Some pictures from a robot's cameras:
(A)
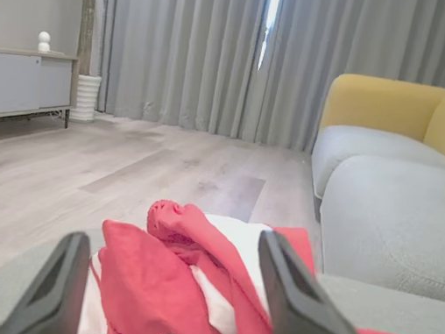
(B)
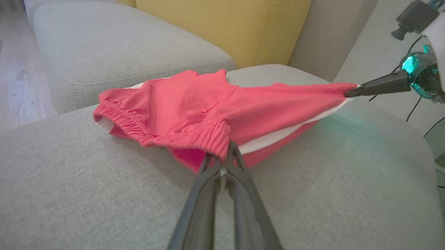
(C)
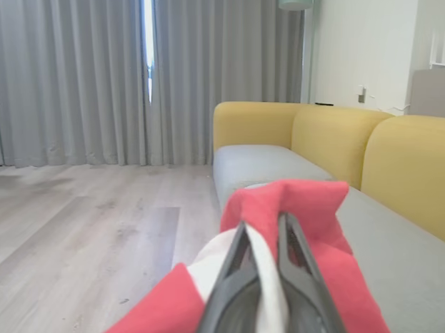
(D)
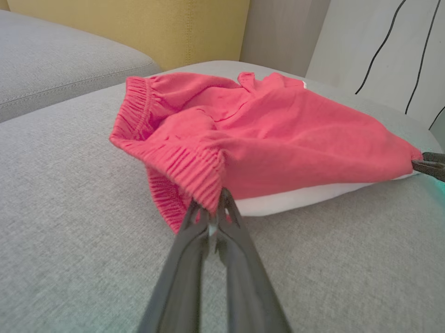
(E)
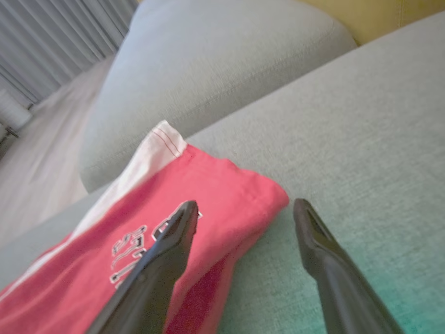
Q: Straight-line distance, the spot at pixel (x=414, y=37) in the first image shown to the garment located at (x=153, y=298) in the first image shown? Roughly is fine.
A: 3.7 meters
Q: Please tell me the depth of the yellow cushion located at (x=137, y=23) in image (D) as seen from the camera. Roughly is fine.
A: 0.6 meters
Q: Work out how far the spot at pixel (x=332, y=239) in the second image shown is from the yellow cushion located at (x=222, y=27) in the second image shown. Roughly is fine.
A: 0.8 meters
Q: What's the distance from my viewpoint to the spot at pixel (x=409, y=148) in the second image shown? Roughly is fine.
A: 0.3 meters
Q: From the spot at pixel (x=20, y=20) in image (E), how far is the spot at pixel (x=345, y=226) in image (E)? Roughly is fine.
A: 3.9 meters
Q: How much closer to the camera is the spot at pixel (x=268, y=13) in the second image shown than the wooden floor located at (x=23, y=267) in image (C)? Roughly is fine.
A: 1.0 meters
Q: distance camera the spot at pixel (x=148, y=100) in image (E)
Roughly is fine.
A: 0.4 meters
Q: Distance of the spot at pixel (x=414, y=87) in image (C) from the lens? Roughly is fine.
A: 1.7 meters
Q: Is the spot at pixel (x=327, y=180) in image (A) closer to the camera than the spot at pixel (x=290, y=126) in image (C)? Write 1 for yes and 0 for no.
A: 1
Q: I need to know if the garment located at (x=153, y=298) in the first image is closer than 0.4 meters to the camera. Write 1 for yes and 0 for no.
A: 1
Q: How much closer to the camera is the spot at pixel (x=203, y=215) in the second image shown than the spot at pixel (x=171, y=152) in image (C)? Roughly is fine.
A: 3.5 meters
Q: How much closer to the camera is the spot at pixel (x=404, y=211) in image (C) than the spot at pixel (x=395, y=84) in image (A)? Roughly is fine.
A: 1.6 meters
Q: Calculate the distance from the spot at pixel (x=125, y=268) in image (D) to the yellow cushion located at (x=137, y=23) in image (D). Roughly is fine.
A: 0.7 meters
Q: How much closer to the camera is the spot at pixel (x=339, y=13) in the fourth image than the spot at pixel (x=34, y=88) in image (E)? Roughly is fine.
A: 2.4 meters
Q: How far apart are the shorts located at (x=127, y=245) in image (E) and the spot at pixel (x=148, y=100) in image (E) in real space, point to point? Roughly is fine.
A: 0.3 meters
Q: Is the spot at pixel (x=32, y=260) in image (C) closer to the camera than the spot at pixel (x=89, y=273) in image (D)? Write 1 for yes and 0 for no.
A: 0
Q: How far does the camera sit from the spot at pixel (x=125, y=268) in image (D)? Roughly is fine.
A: 0.1 meters
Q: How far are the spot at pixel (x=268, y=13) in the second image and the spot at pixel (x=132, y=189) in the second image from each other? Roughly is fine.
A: 0.7 meters
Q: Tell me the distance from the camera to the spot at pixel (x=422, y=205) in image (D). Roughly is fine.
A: 0.2 meters
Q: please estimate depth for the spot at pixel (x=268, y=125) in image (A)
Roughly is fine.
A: 3.8 meters
